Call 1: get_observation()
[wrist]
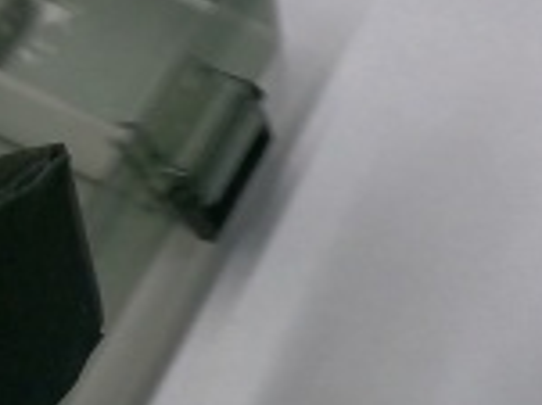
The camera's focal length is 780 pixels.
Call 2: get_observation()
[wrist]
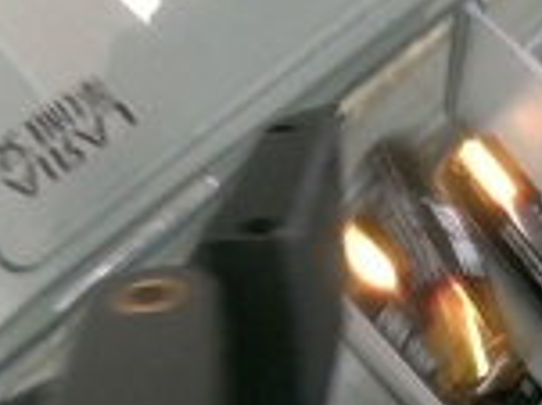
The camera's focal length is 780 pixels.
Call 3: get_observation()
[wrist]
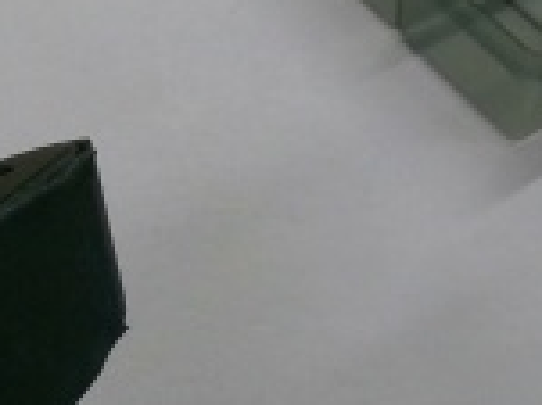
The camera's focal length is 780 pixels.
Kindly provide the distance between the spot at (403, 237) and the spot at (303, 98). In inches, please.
2.5
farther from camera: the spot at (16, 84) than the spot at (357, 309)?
Yes
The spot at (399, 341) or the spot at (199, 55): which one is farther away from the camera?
spot at (199, 55)
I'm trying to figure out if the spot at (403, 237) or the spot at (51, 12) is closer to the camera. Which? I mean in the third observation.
spot at (403, 237)
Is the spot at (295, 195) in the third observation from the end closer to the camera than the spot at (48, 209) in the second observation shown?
No
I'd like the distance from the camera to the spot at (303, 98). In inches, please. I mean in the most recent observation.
10.5
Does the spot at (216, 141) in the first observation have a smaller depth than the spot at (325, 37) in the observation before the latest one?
Yes
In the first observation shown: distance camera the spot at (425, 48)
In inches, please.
7.2
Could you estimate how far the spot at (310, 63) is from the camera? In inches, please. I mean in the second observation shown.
6.6
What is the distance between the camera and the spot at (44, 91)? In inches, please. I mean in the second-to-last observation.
6.8
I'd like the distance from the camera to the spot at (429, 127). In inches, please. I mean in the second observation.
6.4
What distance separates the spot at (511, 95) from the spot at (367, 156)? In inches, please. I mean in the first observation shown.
1.5
